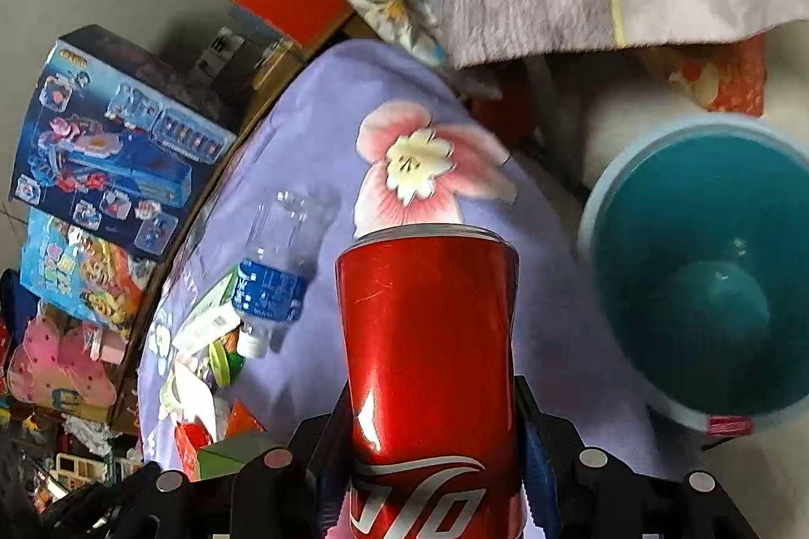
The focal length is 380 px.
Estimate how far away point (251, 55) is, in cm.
87.6
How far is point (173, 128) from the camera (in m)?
0.60
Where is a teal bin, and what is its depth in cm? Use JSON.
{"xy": [726, 278], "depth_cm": 33.6}
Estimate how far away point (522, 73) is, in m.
0.51
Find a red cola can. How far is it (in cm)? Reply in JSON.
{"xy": [433, 389], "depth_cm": 8.4}
